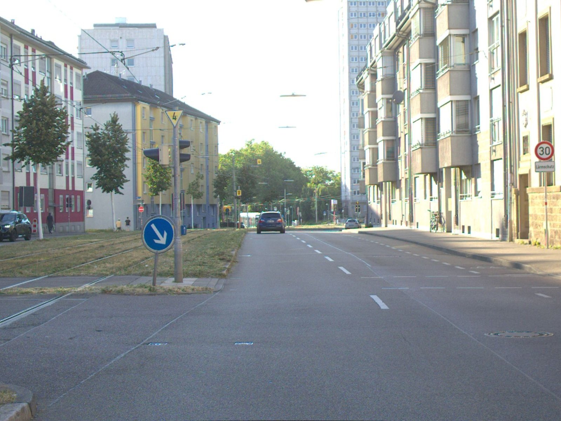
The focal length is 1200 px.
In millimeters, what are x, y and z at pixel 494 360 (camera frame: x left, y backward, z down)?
(-2080, -11703, 1450)

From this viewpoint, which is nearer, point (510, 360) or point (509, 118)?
point (510, 360)

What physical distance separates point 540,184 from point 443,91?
20.8 metres

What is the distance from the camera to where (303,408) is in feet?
29.6

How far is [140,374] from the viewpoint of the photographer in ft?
34.9

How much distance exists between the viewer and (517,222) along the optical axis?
42.9 meters

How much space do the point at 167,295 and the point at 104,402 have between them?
1124 cm

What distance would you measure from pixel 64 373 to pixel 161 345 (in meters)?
2.52

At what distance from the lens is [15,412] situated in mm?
8187

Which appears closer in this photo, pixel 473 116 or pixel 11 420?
pixel 11 420

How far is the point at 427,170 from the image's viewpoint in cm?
6157

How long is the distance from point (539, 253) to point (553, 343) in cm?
2166

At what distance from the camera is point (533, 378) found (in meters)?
10.6

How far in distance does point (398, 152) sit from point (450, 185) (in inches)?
777

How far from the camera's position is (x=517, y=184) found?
4302cm

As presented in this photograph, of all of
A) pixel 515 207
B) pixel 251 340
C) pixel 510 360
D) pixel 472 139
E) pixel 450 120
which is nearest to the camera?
pixel 510 360

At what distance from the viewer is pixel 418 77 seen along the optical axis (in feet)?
233

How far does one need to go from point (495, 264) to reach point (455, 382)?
72.1 ft

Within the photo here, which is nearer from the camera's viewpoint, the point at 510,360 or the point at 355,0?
the point at 510,360

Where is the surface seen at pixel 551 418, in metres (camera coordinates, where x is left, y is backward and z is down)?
(-1.94, -8.59, 1.47)

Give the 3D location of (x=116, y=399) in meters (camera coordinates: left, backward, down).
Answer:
(1.27, -9.28, 1.45)

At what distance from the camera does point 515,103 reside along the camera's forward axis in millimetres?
43022

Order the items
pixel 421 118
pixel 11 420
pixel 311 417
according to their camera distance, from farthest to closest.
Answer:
pixel 421 118 → pixel 311 417 → pixel 11 420
